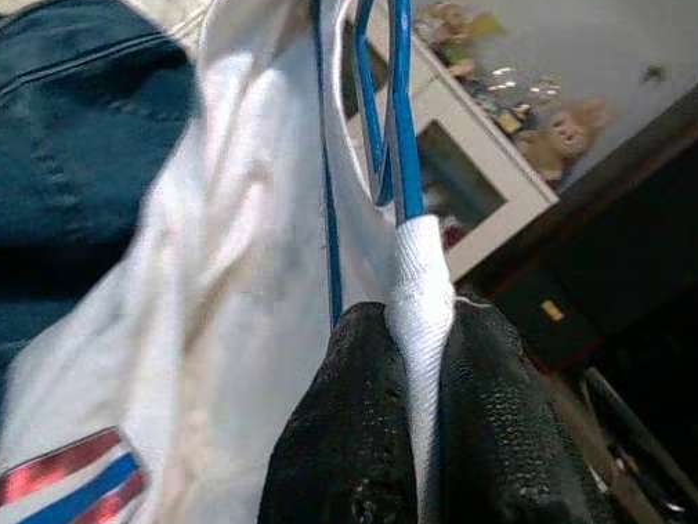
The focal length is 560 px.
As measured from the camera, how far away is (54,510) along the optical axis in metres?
0.15

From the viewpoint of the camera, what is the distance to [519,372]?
69 mm

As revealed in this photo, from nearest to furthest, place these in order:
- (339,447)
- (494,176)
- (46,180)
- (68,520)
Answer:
(339,447) < (68,520) < (46,180) < (494,176)

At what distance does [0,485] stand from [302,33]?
174mm

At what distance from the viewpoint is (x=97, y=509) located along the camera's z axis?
148mm

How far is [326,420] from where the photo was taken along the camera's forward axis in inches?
2.53

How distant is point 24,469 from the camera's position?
0.503 feet

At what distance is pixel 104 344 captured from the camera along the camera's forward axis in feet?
0.58

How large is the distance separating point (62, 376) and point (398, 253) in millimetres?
135

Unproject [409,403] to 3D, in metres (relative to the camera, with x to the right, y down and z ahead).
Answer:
(0.008, 0.018, 0.071)

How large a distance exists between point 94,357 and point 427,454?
5.51 inches

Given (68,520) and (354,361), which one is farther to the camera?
(68,520)

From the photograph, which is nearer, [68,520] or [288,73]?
[68,520]

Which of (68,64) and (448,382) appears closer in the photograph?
(448,382)

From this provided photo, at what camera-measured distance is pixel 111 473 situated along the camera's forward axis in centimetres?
15.6

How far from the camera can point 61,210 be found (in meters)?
0.19

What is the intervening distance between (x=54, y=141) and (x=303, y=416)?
0.18m

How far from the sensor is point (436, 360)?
75 millimetres

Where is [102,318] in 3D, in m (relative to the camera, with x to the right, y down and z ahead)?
(-0.081, 0.019, 0.185)

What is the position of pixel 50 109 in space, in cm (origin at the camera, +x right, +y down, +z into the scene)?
(-11.2, -5.7, 21.2)

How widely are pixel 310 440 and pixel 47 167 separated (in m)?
0.17

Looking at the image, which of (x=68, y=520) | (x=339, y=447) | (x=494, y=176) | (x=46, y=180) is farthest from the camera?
(x=494, y=176)
